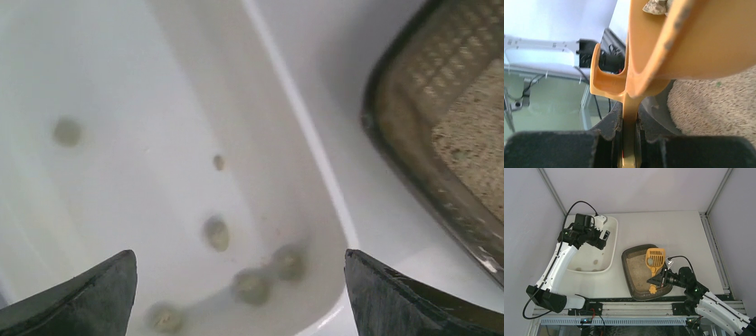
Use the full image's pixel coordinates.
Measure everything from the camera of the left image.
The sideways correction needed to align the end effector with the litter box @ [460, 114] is 21 centimeters to the right.
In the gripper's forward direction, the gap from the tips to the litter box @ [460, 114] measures 21 centimeters.
